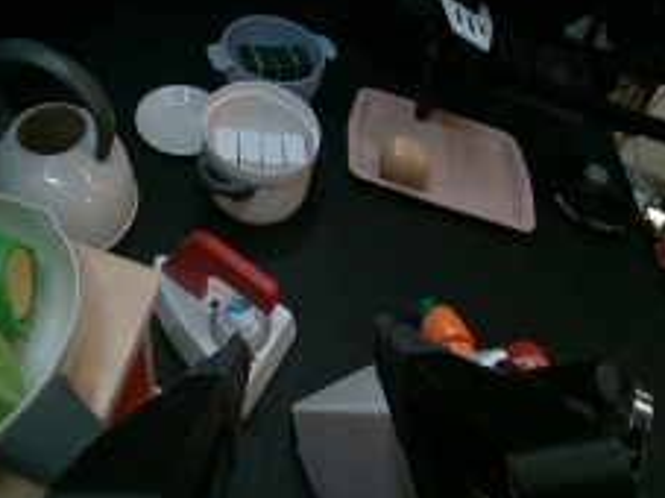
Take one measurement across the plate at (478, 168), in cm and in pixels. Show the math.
Real span ~ 21.6 cm
Opposite edges: (348, 129), (527, 185)
Apparent span = sqrt((527 - 348)**2 + (185 - 129)**2) = 188 px
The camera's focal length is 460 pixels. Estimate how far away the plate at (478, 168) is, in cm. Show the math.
Distance = focal length * real span / apparent span = 460 * 21.6 / 188 = 52.9 cm
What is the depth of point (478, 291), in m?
0.45
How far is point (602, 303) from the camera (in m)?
0.47
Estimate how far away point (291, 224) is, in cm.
45.0
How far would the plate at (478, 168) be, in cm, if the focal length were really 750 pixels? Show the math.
Distance = focal length * real span / apparent span = 750 * 21.6 / 188 = 86.2 cm
